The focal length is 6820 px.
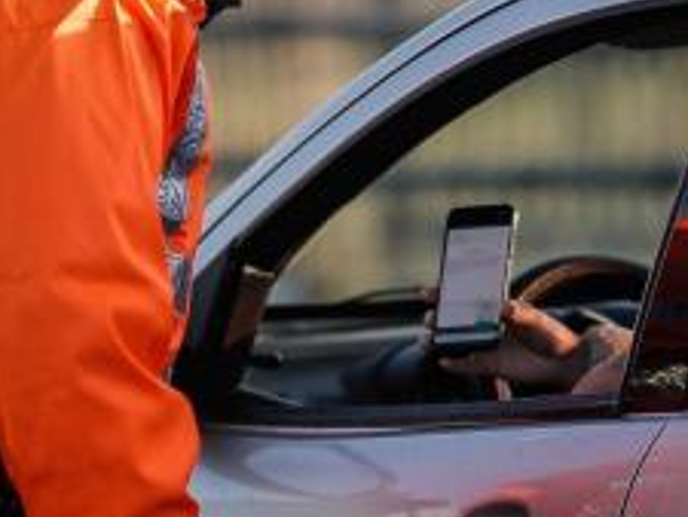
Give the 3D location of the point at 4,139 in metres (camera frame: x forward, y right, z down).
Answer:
(6.82, -0.34, -0.12)

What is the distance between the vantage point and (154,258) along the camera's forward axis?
22.6ft

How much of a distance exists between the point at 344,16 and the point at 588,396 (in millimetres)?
21695

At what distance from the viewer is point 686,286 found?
7248 millimetres

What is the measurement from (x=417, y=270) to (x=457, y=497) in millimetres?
21386

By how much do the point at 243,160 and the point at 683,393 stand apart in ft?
74.4

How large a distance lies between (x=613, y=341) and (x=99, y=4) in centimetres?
150

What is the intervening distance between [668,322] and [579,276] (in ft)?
6.85

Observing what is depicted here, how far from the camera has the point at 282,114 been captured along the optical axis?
29653 mm

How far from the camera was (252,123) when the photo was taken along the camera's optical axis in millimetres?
29984

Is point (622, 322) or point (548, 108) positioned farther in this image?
point (548, 108)

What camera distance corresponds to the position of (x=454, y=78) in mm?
7957

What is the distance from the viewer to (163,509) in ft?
22.3

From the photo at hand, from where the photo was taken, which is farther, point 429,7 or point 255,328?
point 429,7

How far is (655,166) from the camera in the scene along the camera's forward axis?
27.7m

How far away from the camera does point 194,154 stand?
290 inches

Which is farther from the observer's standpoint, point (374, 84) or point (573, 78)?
point (573, 78)

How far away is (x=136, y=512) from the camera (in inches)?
265

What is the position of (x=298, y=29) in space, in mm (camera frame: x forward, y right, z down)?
(29419, -198, -989)

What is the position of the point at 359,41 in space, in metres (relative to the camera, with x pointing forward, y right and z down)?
(29.10, 0.07, -0.93)

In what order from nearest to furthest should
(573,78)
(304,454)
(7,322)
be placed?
(7,322)
(304,454)
(573,78)

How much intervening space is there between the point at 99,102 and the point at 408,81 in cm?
120

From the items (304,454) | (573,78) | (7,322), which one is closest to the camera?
(7,322)
